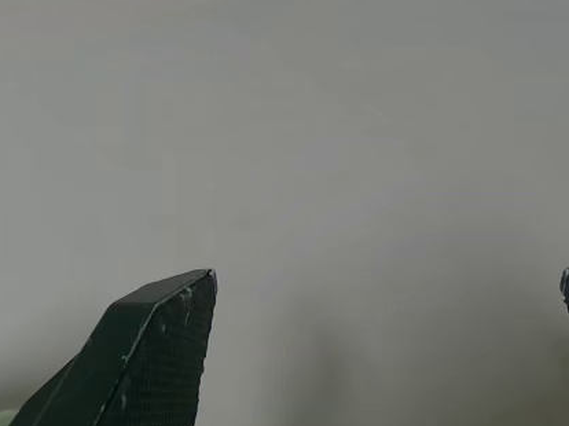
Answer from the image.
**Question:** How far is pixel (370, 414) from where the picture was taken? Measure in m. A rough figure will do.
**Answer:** ~0.14m

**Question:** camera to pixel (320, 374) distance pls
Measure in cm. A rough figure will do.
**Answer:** ~15cm

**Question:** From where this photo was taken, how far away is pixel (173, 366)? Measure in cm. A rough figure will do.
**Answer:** ~8cm

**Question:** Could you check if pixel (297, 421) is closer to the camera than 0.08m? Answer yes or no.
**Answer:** No

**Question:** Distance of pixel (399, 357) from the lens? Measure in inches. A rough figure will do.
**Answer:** ~6in

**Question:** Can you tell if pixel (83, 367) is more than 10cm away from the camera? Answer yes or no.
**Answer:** No

